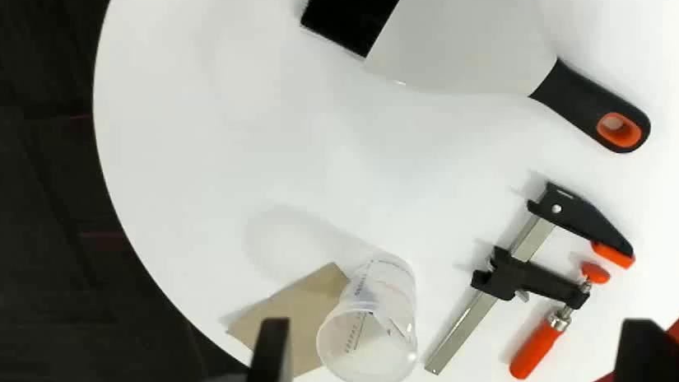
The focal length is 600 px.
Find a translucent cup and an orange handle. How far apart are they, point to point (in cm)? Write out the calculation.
Translucent cup: at (364, 337), depth ≈ 59.0 cm
Orange handle: at (543, 337), depth ≈ 62.5 cm
Gap across the image ≈ 18.7 cm
Depth gap = 62.5 - 59.0 = 3.5 cm
Straight-line distance = √(gap across the image² + depth gap²) = √(18.7² + 3.5²) = 19.0 cm
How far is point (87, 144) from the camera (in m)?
1.444
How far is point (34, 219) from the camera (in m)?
1.599
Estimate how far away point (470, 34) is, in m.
0.463
